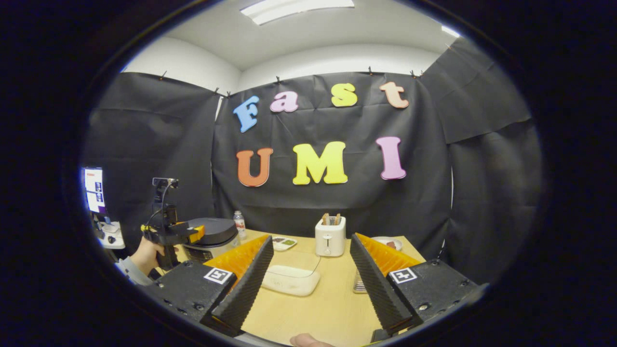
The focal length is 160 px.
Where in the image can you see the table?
(323, 308)

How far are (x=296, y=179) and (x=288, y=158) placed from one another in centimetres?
16.8

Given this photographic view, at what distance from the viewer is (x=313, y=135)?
3.434 feet

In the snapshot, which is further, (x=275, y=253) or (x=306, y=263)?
(x=275, y=253)

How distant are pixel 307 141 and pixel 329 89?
0.55 m

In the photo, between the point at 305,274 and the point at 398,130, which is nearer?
the point at 305,274

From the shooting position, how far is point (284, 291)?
0.34 metres

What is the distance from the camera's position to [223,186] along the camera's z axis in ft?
3.63

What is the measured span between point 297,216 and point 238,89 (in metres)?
2.13

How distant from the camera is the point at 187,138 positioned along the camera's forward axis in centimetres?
91.0

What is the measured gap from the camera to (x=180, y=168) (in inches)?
34.07

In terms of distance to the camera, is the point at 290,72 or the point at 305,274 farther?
the point at 290,72

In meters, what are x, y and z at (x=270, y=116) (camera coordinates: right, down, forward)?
(-0.318, -0.548, 1.129)

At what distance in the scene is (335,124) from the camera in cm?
102.1

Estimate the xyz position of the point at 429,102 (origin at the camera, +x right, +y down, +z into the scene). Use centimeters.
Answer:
(97.0, -68.0, 82.4)

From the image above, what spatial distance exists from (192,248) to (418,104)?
1563 mm

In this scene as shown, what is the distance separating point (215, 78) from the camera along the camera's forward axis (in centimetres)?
133.8

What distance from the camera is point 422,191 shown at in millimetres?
806
